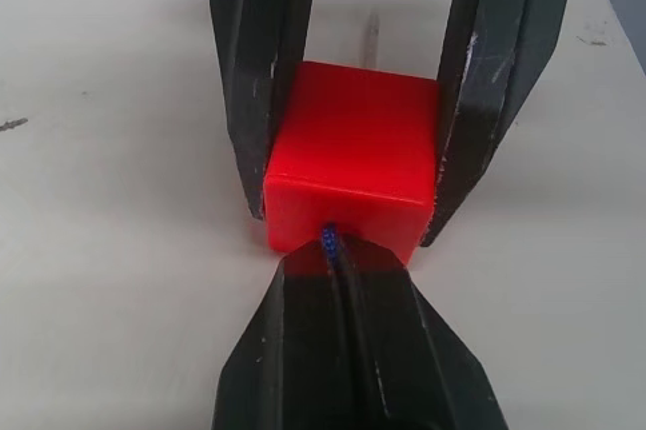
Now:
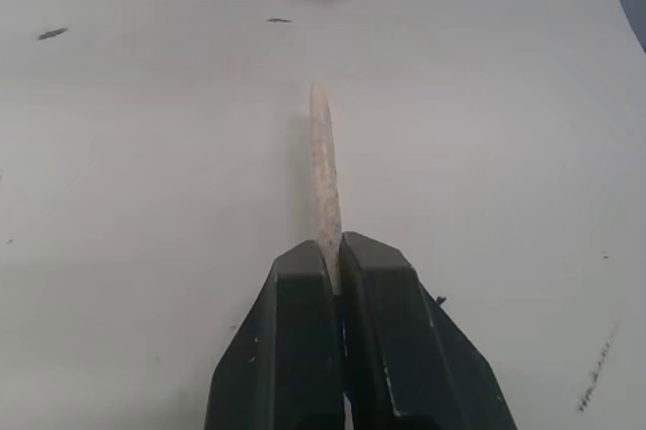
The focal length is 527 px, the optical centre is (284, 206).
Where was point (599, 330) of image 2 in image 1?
out of view
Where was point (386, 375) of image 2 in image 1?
on the gripper
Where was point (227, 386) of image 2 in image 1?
on the gripper
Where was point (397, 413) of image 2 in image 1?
on the gripper
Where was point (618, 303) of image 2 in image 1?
out of view
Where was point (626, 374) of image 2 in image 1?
out of view
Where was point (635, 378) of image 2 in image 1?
out of view
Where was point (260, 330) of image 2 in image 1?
on the gripper
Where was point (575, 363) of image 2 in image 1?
out of view
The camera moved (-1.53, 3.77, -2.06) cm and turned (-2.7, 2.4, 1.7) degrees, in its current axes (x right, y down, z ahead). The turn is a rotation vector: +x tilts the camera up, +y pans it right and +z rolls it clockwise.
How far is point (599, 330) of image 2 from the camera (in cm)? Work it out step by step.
In image 1: out of view, so can't triangulate
Depth by eye: about 10.6 cm
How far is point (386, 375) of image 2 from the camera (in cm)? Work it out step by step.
In image 1: it moves with the camera, so can't triangulate
Depth by eye: about 6.2 cm
